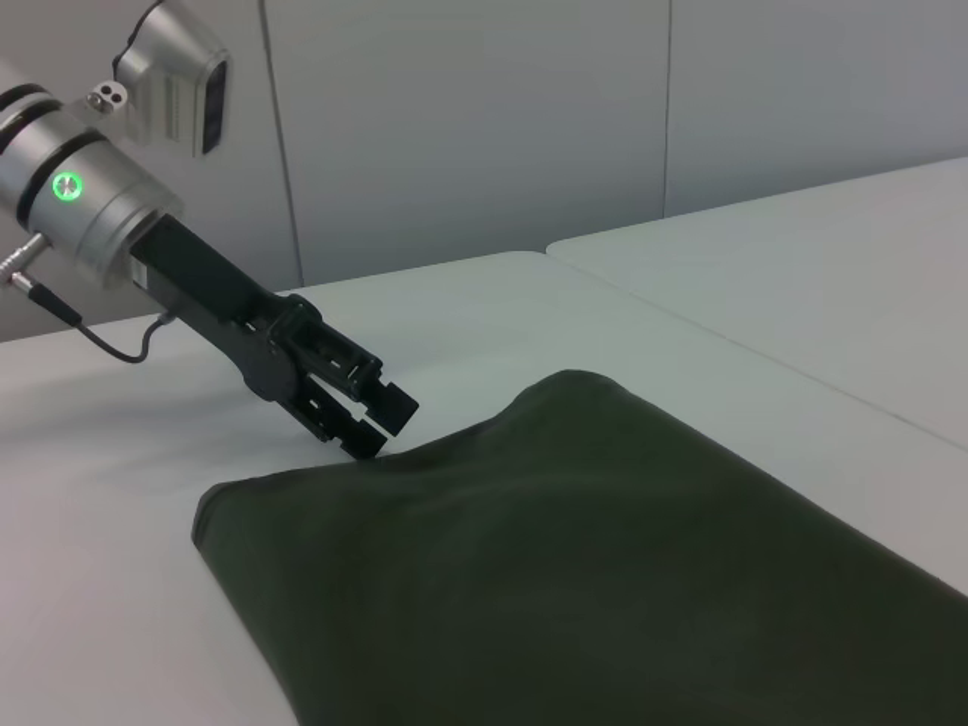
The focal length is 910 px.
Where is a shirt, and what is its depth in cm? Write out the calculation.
Position in the image: (605, 561)
Edge pixels: (197, 548), (885, 548)
Span in the image = 885 - 197 = 688 px
Physical span ~ 30.6 cm
Depth = focal length * physical span / span in the image = 910 * 30.6 / 688 = 40.5 cm
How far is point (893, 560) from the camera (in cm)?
38.5
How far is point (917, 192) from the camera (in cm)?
96.6
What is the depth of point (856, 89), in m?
1.032
